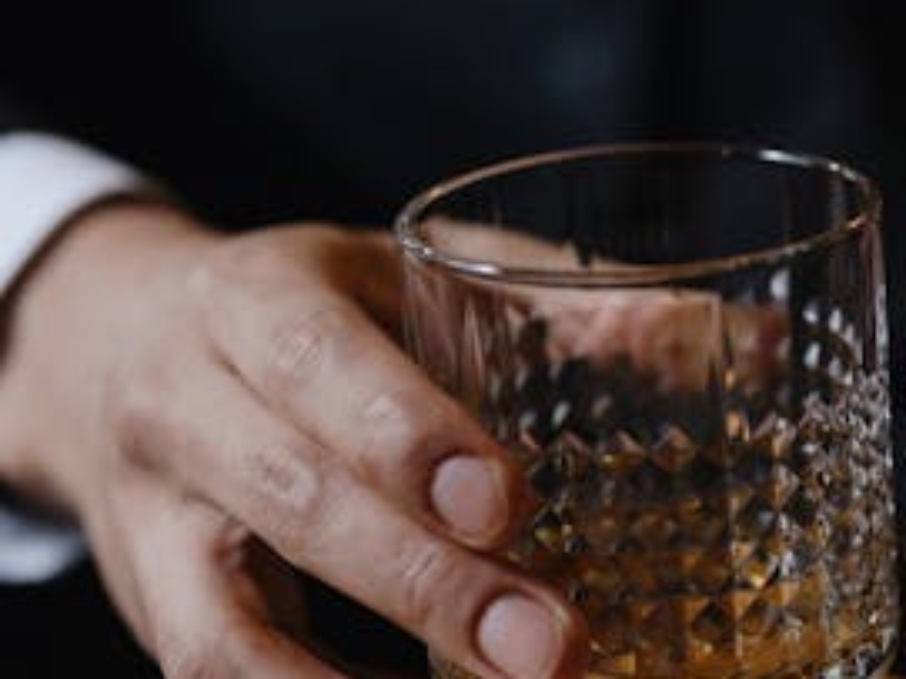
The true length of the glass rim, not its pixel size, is 82 millimetres.
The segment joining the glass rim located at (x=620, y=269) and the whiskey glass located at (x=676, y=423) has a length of 37 millimetres.
